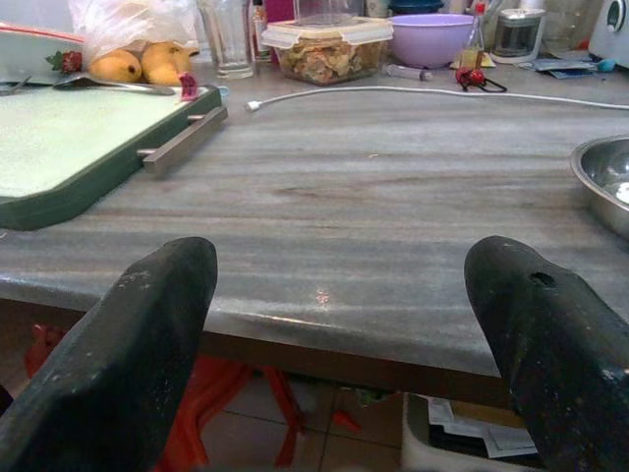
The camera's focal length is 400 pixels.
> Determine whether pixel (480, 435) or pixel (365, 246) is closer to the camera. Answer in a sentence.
In the depth comparison of pixel (480, 435) and pixel (365, 246), the closer one is pixel (365, 246).
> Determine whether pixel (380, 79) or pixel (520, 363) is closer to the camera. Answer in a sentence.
In the depth comparison of pixel (380, 79) and pixel (520, 363), the closer one is pixel (520, 363).
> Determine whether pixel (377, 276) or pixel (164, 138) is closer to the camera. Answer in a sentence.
In the depth comparison of pixel (377, 276) and pixel (164, 138), the closer one is pixel (377, 276).
